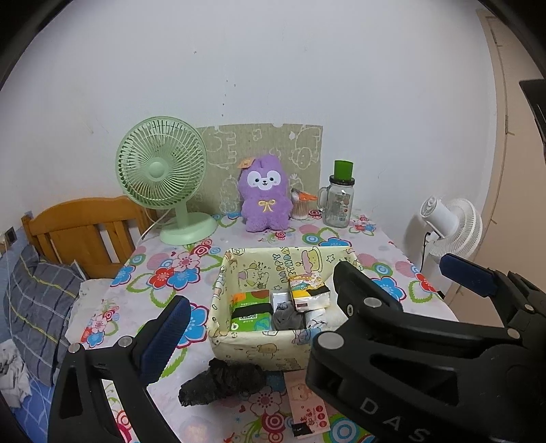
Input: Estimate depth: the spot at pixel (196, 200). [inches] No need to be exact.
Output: 26 in.
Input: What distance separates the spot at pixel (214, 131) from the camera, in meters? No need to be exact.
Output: 0.55 m.
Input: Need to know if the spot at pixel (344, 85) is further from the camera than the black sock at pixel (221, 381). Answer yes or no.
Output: Yes.
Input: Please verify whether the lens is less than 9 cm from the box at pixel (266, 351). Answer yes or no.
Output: No.
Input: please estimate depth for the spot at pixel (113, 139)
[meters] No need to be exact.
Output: 0.49 m.
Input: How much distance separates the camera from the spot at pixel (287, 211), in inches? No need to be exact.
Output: 23 in.
